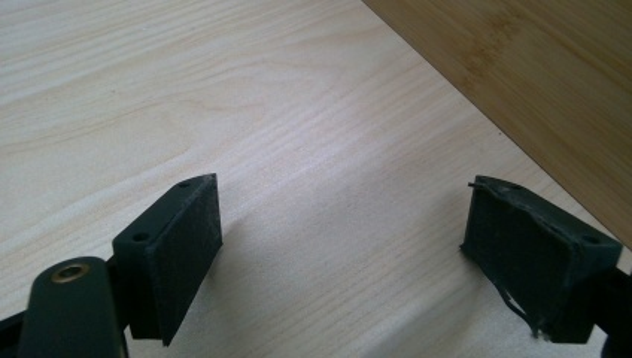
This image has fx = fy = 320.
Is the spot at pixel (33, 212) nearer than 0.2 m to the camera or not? yes
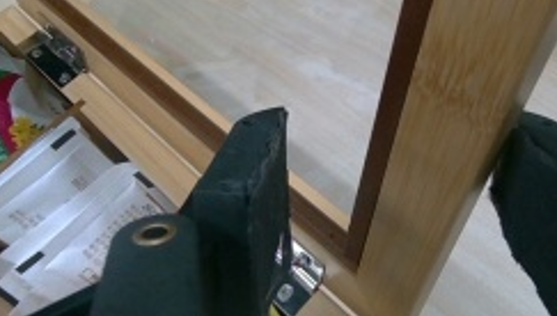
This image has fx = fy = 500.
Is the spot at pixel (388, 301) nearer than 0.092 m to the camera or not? no
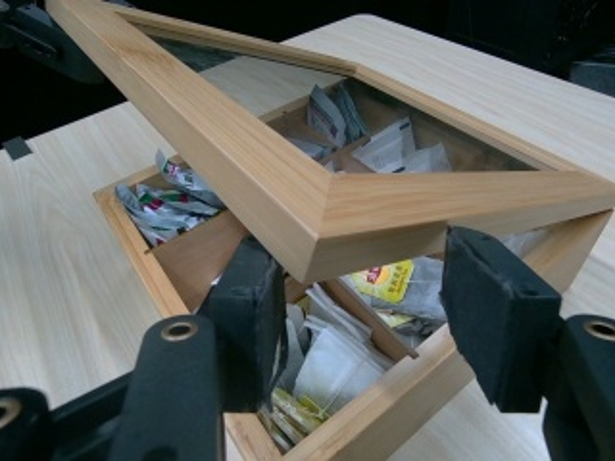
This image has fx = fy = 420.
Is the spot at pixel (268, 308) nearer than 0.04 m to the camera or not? no
